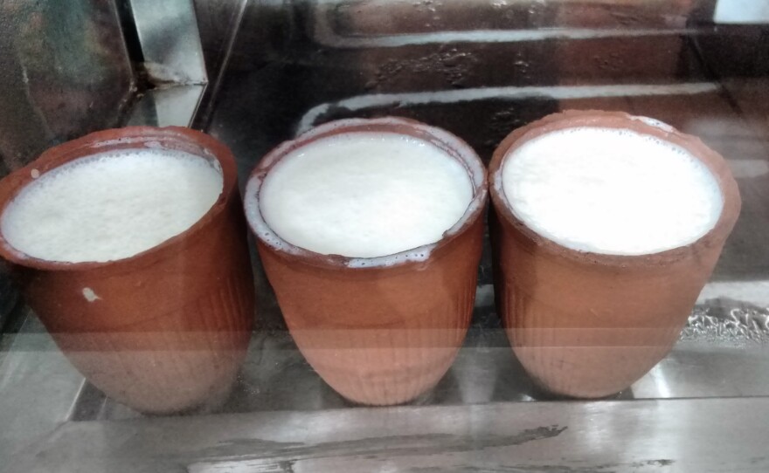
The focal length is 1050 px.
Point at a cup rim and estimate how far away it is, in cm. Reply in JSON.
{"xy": [637, 127], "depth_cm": 35.4}
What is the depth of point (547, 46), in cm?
44.2
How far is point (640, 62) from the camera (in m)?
0.43
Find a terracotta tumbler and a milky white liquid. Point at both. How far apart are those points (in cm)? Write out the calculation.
Terracotta tumbler: pixel (594, 289), depth ≈ 32.0 cm
Milky white liquid: pixel (610, 190), depth ≈ 33.8 cm
Offset across the image ≈ 3.2 cm
Depth offset = 33.8 - 32.0 = 1.8 cm
Total distance = √(offset across the image² + depth offset²) = √(3.2² + 1.8²) = 3.7 cm
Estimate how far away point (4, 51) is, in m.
0.37
